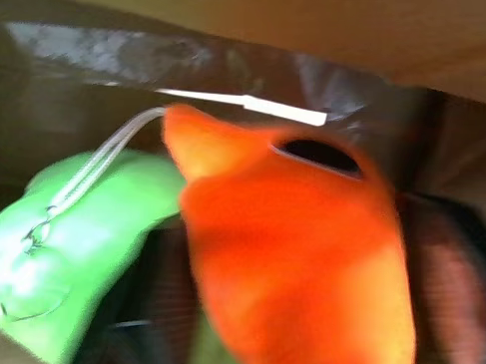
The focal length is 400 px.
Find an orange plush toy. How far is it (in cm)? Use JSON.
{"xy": [297, 267], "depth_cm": 8.1}
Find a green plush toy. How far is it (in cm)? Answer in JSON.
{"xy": [89, 237], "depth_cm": 10.4}
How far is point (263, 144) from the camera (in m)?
0.10
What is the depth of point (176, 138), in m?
0.10
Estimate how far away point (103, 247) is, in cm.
10.1
